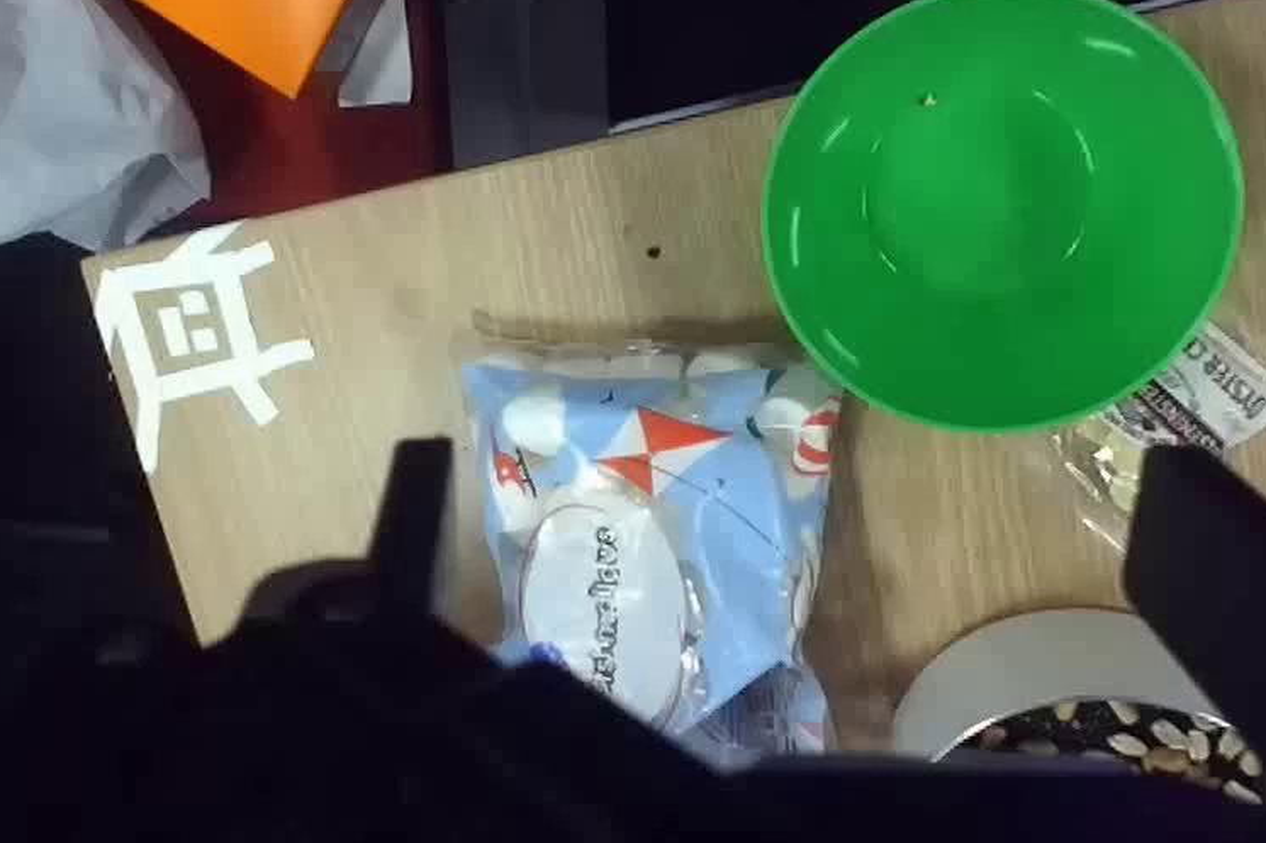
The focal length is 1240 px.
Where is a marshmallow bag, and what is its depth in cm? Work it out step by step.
Location: (649, 445)
Edges: (489, 545), (818, 559)
Span in pixels = sqrt((818 - 489)^2 + (559 - 545)^2) = 329 px
Physical span: about 13.5 cm
Depth = focal length * physical span / span in pixels = 1240 * 13.5 / 329 = 50.9 cm
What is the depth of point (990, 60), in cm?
46.8
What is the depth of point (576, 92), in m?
1.11
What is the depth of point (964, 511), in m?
0.53
